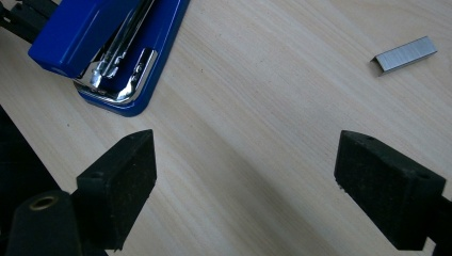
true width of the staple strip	0.012 m.
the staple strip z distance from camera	0.151 m.
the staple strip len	0.037 m.
